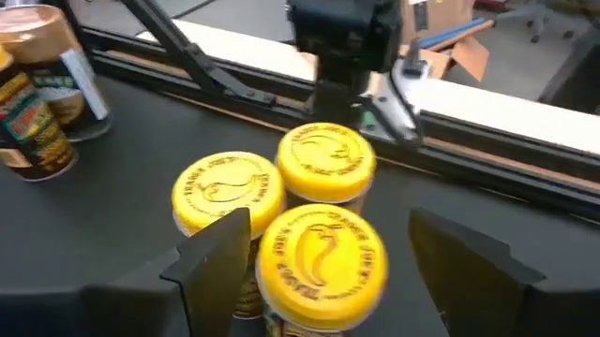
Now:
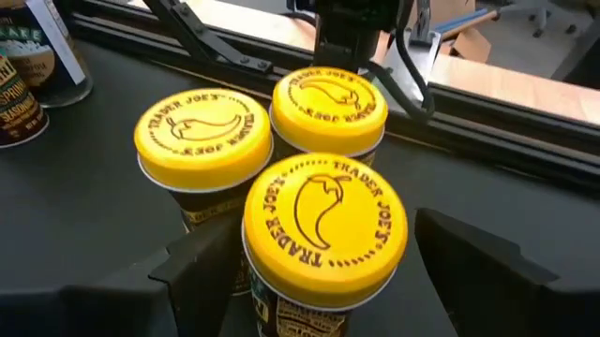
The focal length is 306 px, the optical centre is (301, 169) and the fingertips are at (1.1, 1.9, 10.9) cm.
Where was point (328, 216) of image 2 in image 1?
[324, 258]
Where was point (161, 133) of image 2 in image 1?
[195, 198]
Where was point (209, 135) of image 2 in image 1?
[233, 196]
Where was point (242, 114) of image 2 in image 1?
[256, 174]
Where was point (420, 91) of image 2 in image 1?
[411, 120]
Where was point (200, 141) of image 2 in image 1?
[226, 202]
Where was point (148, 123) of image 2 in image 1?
[183, 190]
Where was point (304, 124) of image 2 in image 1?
[304, 178]
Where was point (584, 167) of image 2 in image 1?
[562, 190]
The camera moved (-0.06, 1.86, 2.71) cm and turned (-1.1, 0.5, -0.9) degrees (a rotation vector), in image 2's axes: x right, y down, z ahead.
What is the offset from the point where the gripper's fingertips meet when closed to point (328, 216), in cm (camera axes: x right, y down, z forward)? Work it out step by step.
In image 1: (324, 258)
Lens distortion: small
Without the rotation = (324, 258) rotated by (1.1, -0.5, 0.9) degrees = (320, 252)
Shift in y = 252 − 216 = 36 px
Pixels from centre = 252 − 169 = 83 px
Depth = (focal length × move down − pixels from centre × move ahead) / shift = (306 × 1.86 − 83 × 2.71) / 36 = (569.16 − 224.93) / 36 = 344.23 / 36 = 9.6 cm
Right of the camera = (x − centre x) × depth / focal length = (328 − 301) × 9.6 / 306 = 0.8 cm
Down from the camera = (y − centre y) × depth / focal length = (216 − 169) × 9.6 / 306 = 1.5 cm
From the fingertips = (right, down, depth) − fingertips = (0.8, 1.5, 9.6) − (1.1, 1.9, 10.9) = (-0.3, -0.4, -1.3) cm
If I closed now, would that point be between the fingertips? yes
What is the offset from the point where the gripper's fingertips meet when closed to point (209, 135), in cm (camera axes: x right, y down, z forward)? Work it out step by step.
In image 1: (233, 196)
Lens distortion: small
Without the rotation = (233, 196) rotated by (1.1, -0.5, 0.9) degrees = (230, 189)
Shift in y = 189 − 135 = 54 px
Pixels from centre = 189 − 169 = 20 px
Depth = (focal length × move down − pixels from centre × move ahead) / shift = (306 × 1.86 − 20 × 2.71) / 54 = (569.16 − 54.2) / 54 = 514.96 / 54 = 9.5 cm
Right of the camera = (x − centre x) × depth / focal length = (209 − 301) × 9.5 / 306 = -2.9 cm
Down from the camera = (y − centre y) × depth / focal length = (135 − 169) × 9.5 / 306 = -1.1 cm
From the fingertips = (right, down, depth) − fingertips = (-2.9, -1.1, 9.5) − (1.1, 1.9, 10.9) = (-4.0, -3.0, -1.4) cm
If I closed now, would that point be between the fingertips? no
